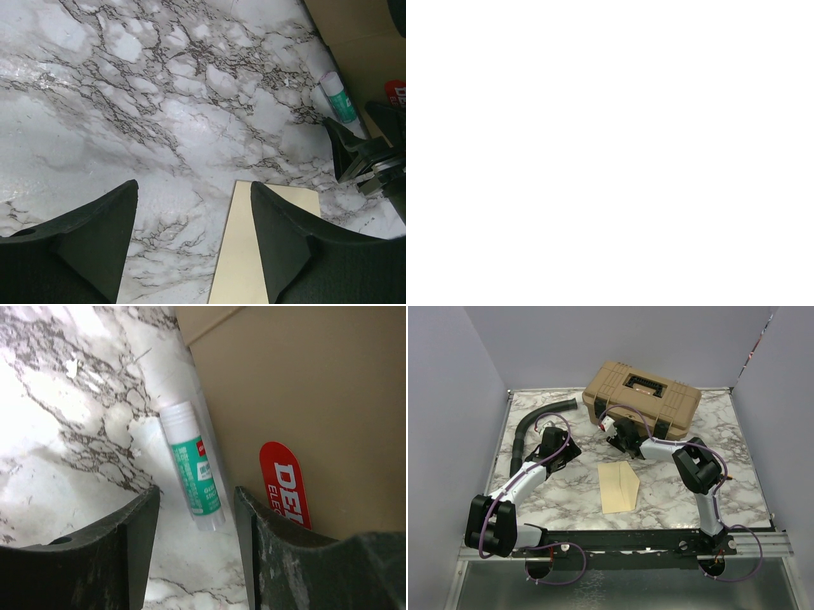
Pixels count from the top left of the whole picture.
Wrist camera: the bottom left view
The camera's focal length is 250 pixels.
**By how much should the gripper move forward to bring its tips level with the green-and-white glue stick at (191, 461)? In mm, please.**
11

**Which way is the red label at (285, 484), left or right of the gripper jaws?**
right

